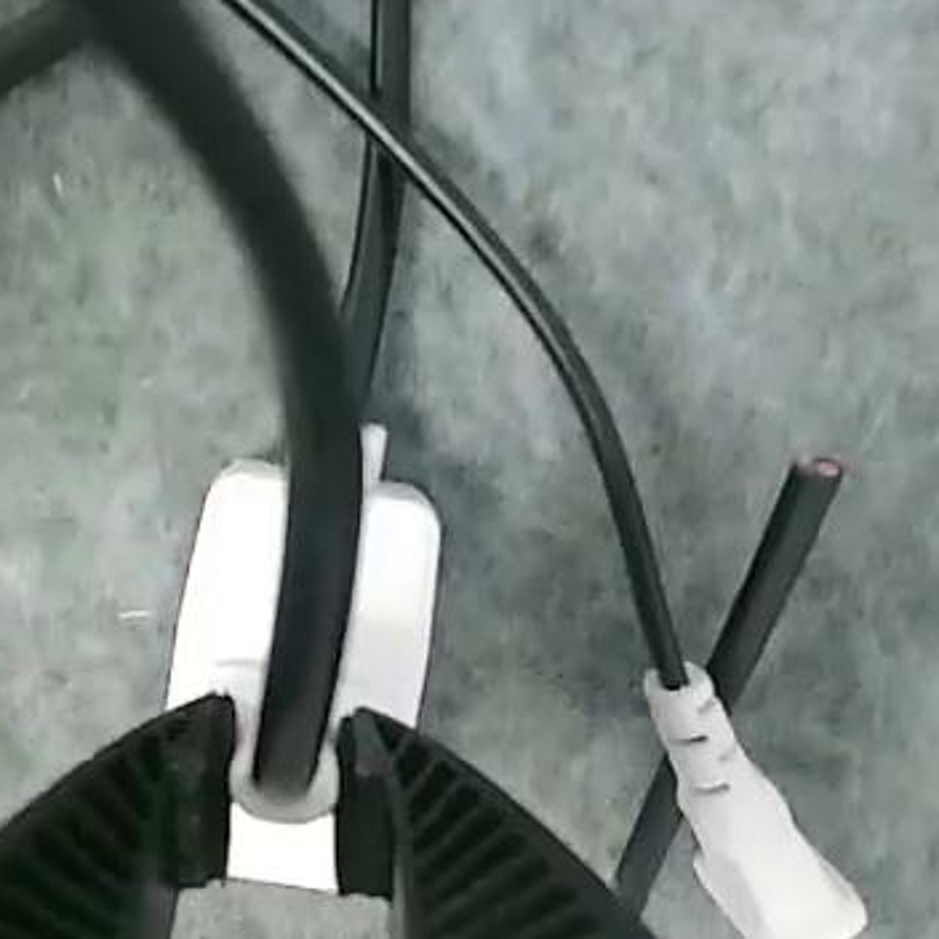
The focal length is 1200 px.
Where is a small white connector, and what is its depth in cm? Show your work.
Position in the image: (758, 854)
Endpoints: (693, 854), (779, 795)
Apparent size = √((779 − 693)² + (854 − 795)²) = 104 px
True size ≈ 1.2 cm
Depth = focal length × true size ÷ apparent size = 1200 × 1.2 ÷ 104 = 13.8 cm
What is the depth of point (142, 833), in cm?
10.7
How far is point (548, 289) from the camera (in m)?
0.137
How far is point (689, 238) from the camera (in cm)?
13.6
